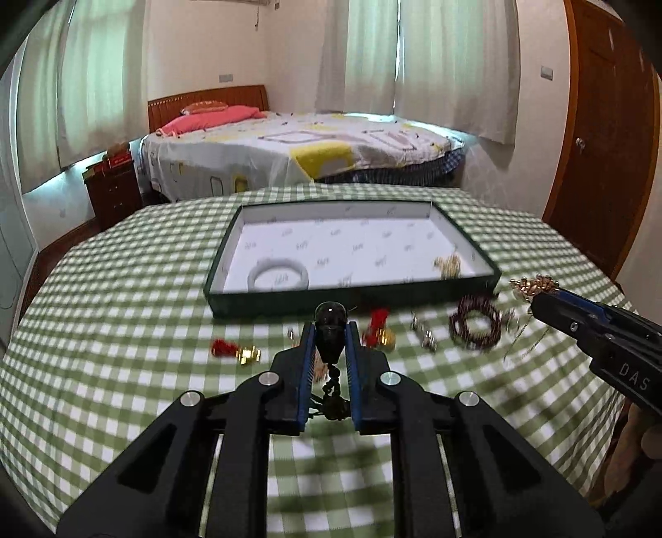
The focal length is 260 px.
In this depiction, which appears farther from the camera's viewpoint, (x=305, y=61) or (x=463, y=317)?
(x=305, y=61)

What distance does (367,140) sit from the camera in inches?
34.28

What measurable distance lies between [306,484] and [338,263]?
0.247 meters

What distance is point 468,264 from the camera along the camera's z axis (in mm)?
322

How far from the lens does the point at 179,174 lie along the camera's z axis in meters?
1.065

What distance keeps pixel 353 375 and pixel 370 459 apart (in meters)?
0.110

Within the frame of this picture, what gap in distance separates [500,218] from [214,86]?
9.142 feet

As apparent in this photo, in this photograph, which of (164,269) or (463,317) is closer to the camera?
(463,317)

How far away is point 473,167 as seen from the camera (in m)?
1.482

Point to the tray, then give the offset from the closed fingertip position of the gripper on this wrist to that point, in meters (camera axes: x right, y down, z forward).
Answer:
(352, 296), offset (0.020, -0.007, 0.111)

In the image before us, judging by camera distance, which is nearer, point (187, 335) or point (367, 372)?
point (367, 372)

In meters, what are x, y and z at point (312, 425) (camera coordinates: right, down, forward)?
(-0.014, 0.116, 0.161)

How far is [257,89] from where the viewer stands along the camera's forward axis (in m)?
2.275

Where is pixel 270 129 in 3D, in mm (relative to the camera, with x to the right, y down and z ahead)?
(-266, -606, 983)

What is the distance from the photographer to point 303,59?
1.868 m

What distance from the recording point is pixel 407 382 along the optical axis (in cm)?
7.6

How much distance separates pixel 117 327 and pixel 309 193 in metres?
0.452

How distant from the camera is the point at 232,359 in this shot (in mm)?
203
